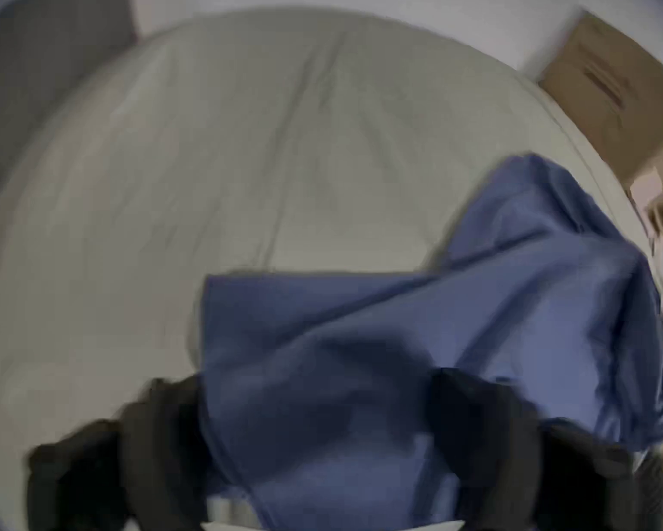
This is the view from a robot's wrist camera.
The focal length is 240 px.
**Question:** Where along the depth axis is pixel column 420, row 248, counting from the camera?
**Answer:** About 12.8 cm.

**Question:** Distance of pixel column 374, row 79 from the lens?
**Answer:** Maybe 20.5 cm.

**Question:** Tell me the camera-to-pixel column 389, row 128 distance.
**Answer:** Pixel column 389, row 128 sits about 16.5 cm away.

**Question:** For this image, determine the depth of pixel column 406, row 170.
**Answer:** Roughly 14.7 cm.

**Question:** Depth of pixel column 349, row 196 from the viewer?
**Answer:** Pixel column 349, row 196 sits about 13.4 cm away.

